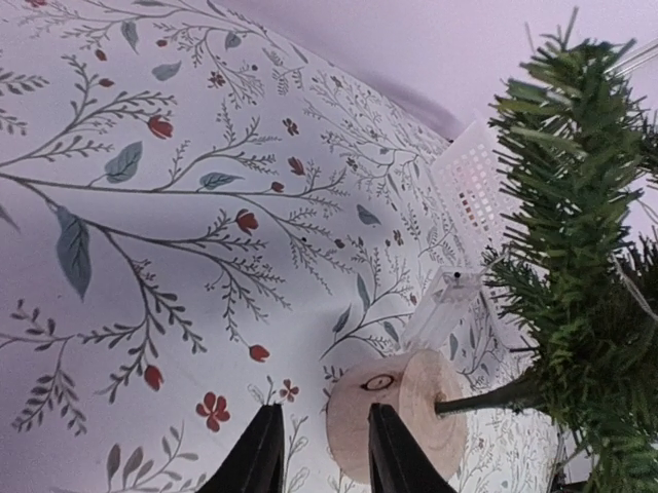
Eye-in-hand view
Estimate the real-world distance between the surface at x=150, y=131 and the surface at x=255, y=349.
0.129 meters
Estimate the real-world distance between the surface at x=256, y=145 and the surface at x=182, y=238.
0.096 meters
Estimate the real-world distance between the surface at x=266, y=330 and the surface at x=234, y=293.
0.026 meters
Let me know how far beyond the surface at x=255, y=349 the surface at x=427, y=33 sits along the viewing direction.
0.240 meters
Find out if the surface at x=234, y=293 is farther than 0.4 meters from the camera
(Y/N)
N
Would you say the surface at x=182, y=238 lies more than 0.07 meters from where the camera is? (Y/N)
Y
